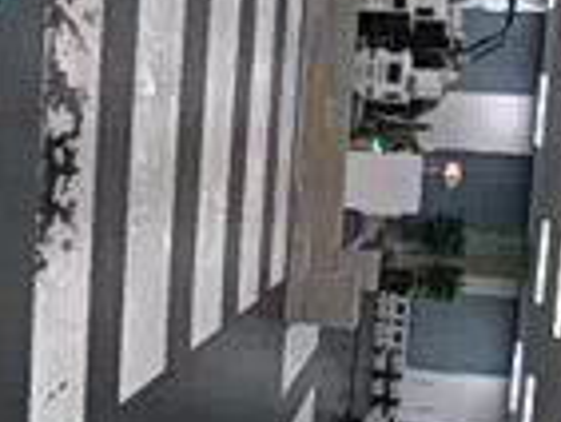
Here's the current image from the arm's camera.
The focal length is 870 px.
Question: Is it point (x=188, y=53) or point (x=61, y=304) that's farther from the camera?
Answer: Point (x=188, y=53)

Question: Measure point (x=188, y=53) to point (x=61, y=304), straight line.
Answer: Approx. 149 centimeters

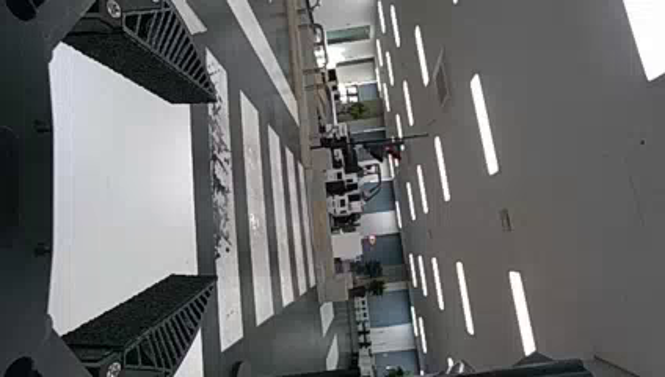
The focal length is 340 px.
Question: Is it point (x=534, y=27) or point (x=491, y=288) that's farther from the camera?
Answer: Point (x=491, y=288)

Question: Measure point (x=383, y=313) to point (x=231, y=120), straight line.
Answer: Approx. 1382 centimeters

